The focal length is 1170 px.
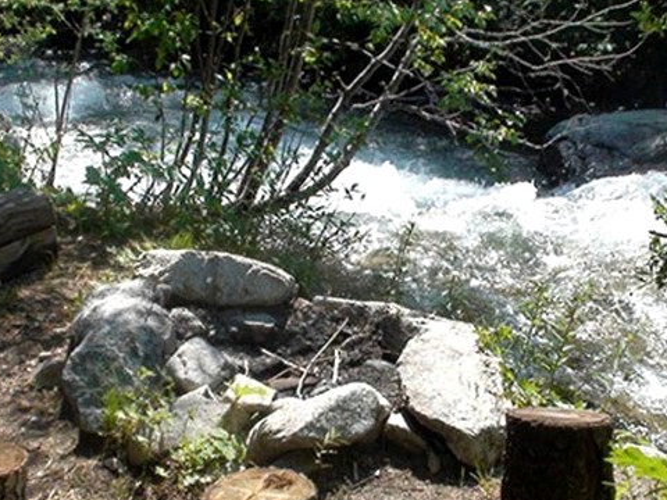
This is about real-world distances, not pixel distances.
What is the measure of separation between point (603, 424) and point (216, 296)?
267 centimetres

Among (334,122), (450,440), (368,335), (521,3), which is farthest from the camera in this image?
(521,3)

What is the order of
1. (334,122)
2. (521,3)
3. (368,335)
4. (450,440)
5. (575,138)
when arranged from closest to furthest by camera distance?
(450,440)
(368,335)
(334,122)
(521,3)
(575,138)

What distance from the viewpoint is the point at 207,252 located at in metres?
6.15

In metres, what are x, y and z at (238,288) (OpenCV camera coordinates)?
(-0.47, 0.19, 5.77)

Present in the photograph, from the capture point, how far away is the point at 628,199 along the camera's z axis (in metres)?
10.4

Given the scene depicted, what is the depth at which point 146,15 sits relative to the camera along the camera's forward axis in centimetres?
724

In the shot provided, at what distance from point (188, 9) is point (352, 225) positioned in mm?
2983

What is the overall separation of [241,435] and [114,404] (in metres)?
0.52

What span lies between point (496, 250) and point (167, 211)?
110 inches

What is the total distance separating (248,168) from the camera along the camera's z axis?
7.72 metres

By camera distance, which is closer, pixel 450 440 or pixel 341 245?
pixel 450 440

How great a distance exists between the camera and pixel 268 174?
7.70 metres

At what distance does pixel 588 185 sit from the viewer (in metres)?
11.0

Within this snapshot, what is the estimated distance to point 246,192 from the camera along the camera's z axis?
25.1 ft

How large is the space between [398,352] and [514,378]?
2.48ft

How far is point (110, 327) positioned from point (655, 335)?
12.0 feet

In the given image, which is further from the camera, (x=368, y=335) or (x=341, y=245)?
(x=341, y=245)

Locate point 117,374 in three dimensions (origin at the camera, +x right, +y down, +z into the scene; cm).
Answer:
(-90, 52, 486)

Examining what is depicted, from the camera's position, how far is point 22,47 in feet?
34.1

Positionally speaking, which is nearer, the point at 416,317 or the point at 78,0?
the point at 416,317

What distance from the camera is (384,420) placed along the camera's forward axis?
4.72 m

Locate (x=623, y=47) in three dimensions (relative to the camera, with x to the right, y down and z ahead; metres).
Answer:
(3.28, -2.29, 13.52)
